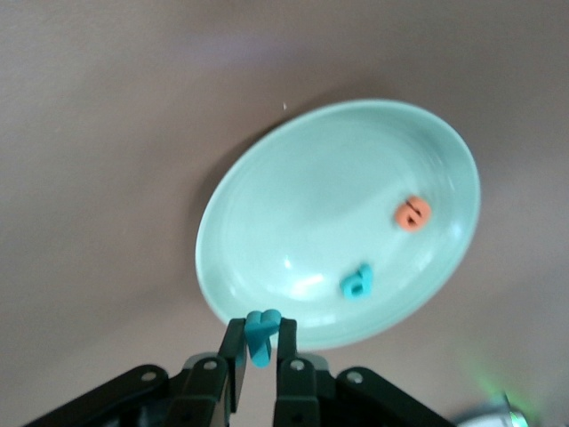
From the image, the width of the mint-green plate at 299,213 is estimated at 19.4 cm.
